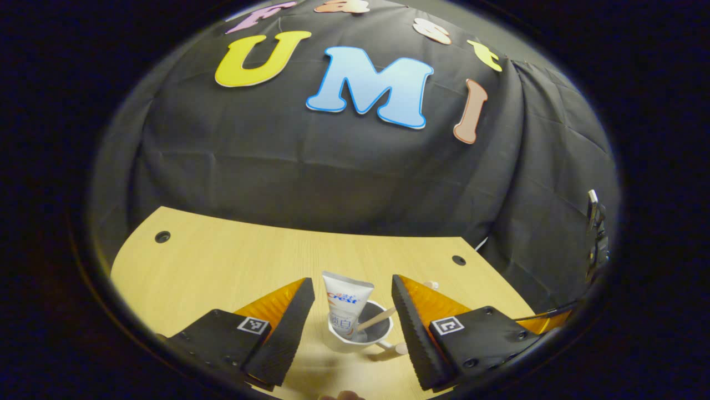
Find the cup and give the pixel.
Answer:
(359, 336)

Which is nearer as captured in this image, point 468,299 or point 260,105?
point 468,299

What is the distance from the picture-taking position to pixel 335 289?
0.141 metres

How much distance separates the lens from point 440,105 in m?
0.612

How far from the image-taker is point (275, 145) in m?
0.556

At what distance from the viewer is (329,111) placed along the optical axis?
1.853 feet

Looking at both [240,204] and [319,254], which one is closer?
[319,254]

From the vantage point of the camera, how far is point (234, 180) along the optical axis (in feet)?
1.797

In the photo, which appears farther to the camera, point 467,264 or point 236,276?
point 467,264

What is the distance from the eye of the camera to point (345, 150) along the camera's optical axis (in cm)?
62.2

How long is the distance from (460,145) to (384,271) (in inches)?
28.43

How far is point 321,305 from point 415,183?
627 millimetres

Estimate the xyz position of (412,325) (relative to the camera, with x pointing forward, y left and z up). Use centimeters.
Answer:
(7.0, -3.1, -7.7)

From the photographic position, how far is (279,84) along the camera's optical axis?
0.480 meters

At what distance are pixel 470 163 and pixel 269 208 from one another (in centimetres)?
96.0

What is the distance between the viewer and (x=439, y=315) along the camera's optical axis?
0.073m

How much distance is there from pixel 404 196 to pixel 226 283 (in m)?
0.704

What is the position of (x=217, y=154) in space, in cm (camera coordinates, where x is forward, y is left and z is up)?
(49.5, 52.5, 20.3)
